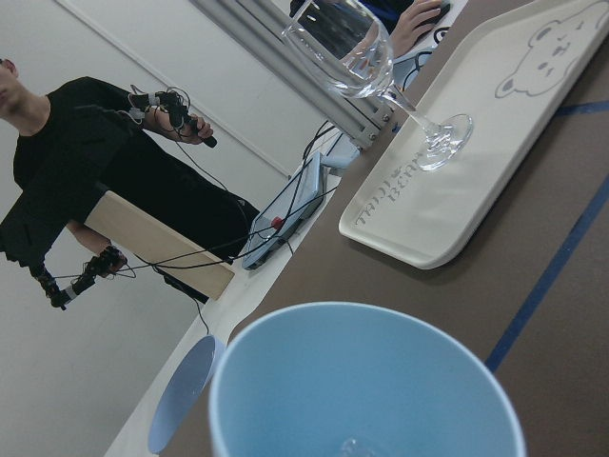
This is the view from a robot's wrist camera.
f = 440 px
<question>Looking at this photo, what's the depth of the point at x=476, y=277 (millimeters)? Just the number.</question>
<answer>316</answer>
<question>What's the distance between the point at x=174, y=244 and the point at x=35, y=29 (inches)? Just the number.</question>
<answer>63.9</answer>
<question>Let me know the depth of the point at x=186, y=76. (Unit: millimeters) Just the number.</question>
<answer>2332</answer>
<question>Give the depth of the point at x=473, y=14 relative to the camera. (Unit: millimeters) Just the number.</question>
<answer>607</answer>
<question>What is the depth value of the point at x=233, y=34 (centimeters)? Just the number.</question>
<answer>55.6</answer>
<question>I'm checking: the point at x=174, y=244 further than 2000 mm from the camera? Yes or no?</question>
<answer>No</answer>
